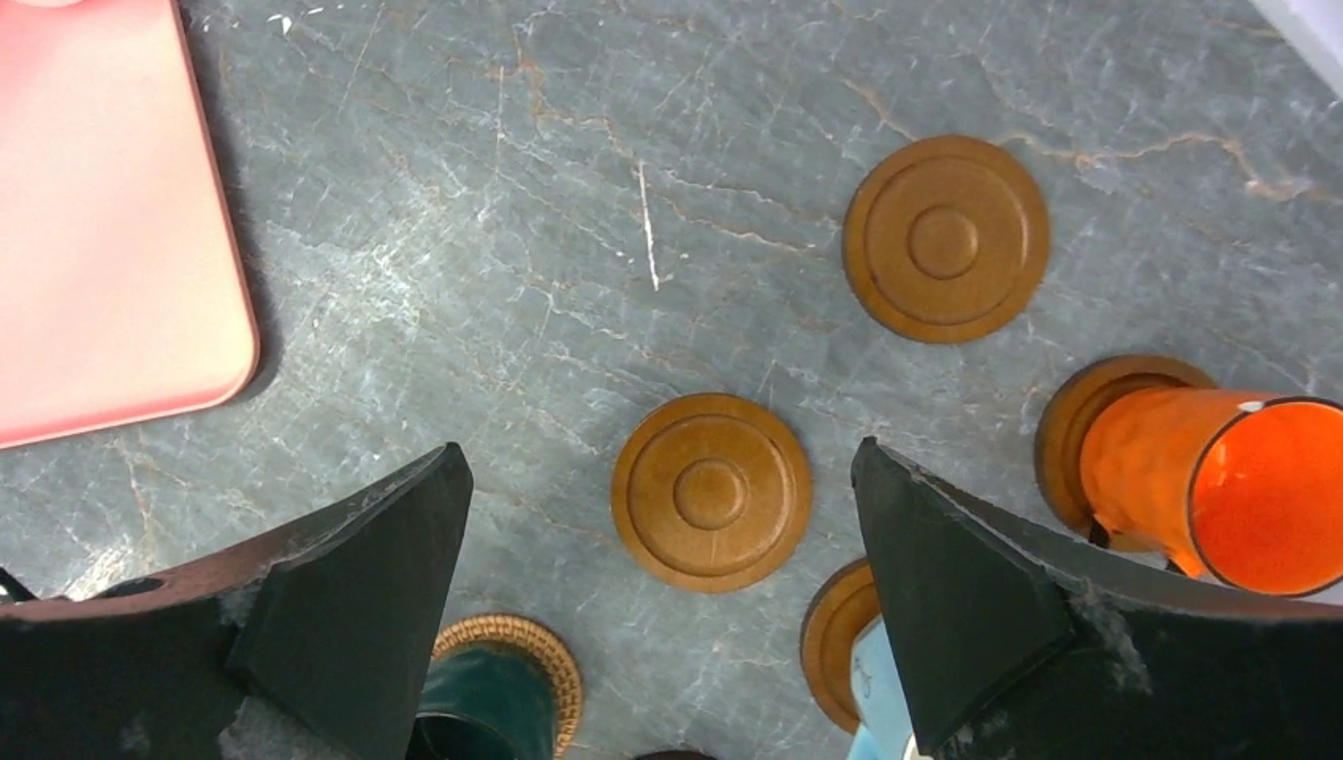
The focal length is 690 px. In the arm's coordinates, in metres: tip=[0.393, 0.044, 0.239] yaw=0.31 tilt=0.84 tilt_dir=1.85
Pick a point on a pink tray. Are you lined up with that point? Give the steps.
Pink tray: at (127, 328)
Going straight down, the gripper lands at: (652, 392)
Error right in the image ≈ -0.286 m
Error up in the image ≈ 0.036 m
Image right, in the arm's axes = (cos(yaw), sin(yaw)) = (cos(0.31), sin(0.31)) = (0.952, 0.305)
Image up, in the arm's axes = (-sin(yaw), cos(yaw)) = (-0.305, 0.952)
Move = error right × image right + error up × image up = -0.286 × (0.952, 0.305) + 0.036 × (-0.305, 0.952) = (-0.283, -0.053) m
Goal = tip + move = (0.393, 0.044) + (-0.283, -0.053) = (0.110, -0.009) m
Distance to move = √((-0.283)² + (-0.053)²) = 0.288 m
Lined up (within 0.02 m)? 0.288 ≥ 0.02, so no
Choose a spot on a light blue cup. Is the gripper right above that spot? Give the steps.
Light blue cup: at (879, 684)
Going straight down, the gripper lands at: (652, 392)
Error right in the image ≈ 0.107 m
Error up in the image ≈ -0.135 m
Image right, in the arm's axes = (cos(yaw), sin(yaw)) = (cos(0.31), sin(0.31)) = (0.952, 0.305)
Image up, in the arm's axes = (-sin(yaw), cos(yaw)) = (-0.305, 0.952)
Move = error right × image right + error up × image up = 0.107 × (0.952, 0.305) + (-0.135) × (-0.305, 0.952) = (0.143, -0.096) m
Goal = tip + move = (0.393, 0.044) + (0.143, -0.096) = (0.536, -0.052) m
Distance to move = √(0.143² + (-0.096)²) = 0.172 m
Lined up (within 0.02 m)? 0.172 ≥ 0.02, so no
